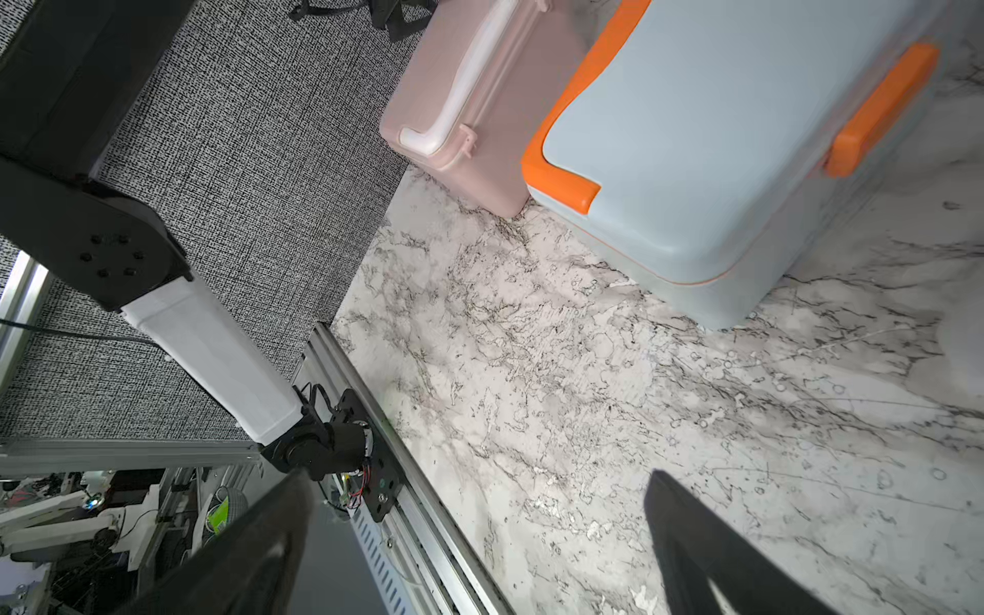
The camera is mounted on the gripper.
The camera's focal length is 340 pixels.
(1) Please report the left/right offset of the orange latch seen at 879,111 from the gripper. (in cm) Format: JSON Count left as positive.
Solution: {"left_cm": -17.4}
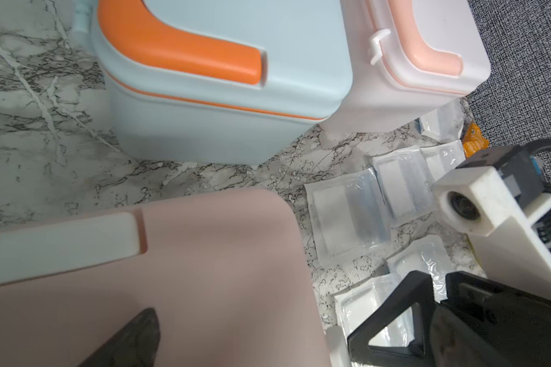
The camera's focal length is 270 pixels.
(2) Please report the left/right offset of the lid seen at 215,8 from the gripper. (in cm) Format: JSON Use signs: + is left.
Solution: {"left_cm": 3.8}
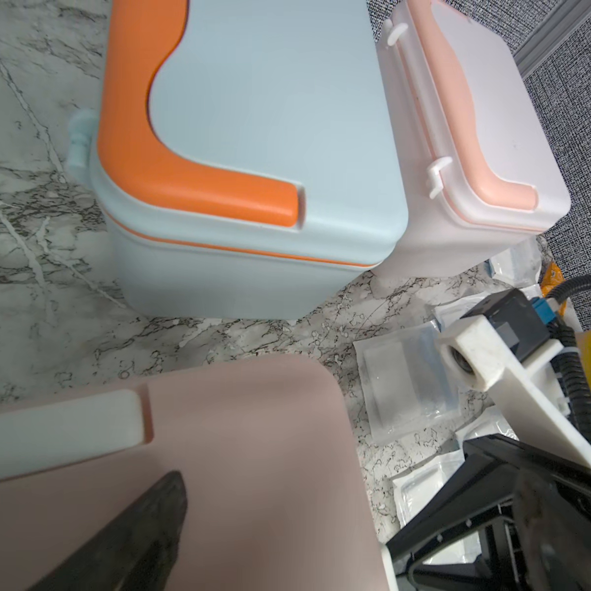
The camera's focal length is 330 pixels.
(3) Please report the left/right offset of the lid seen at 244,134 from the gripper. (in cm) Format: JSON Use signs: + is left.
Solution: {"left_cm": 4.0}
